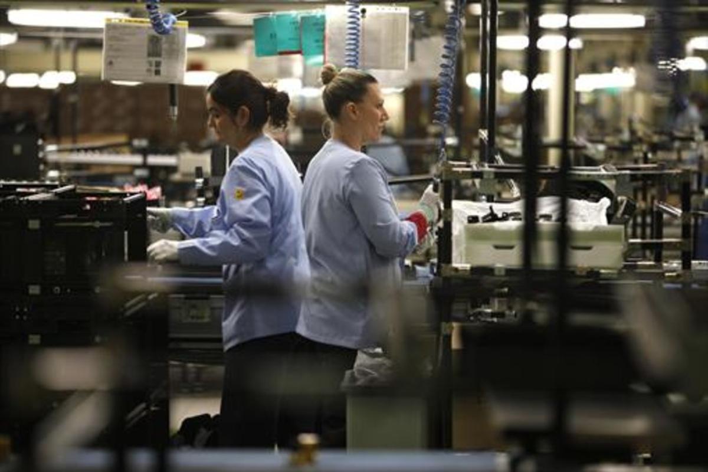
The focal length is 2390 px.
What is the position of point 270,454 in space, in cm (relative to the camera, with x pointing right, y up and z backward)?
(-16, -43, -471)

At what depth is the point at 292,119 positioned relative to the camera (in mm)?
9028

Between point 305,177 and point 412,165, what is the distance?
15767 millimetres

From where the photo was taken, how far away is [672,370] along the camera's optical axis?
156 inches

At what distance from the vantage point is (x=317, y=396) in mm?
7625

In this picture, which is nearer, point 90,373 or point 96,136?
point 90,373

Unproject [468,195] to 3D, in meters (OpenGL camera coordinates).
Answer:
(0.83, 0.29, -17.31)

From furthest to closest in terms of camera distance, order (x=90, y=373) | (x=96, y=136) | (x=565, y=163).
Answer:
(x=96, y=136)
(x=90, y=373)
(x=565, y=163)

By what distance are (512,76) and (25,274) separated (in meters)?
14.8

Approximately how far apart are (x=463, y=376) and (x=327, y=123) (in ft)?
14.5

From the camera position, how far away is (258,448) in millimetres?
7713

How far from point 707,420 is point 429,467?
56 cm

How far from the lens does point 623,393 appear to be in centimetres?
451

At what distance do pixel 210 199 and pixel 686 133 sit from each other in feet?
29.1

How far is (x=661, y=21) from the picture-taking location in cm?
628

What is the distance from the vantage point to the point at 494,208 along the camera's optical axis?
9312 millimetres

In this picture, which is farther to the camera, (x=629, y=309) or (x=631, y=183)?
(x=631, y=183)

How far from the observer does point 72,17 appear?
14.1 metres

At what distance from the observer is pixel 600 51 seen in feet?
147

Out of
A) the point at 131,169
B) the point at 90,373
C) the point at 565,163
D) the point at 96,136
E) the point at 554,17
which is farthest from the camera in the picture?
the point at 96,136

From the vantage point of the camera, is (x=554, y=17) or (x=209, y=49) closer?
(x=554, y=17)

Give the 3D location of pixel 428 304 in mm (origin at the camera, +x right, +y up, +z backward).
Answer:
(163, -150, -5258)

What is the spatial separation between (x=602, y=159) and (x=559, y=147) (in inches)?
522
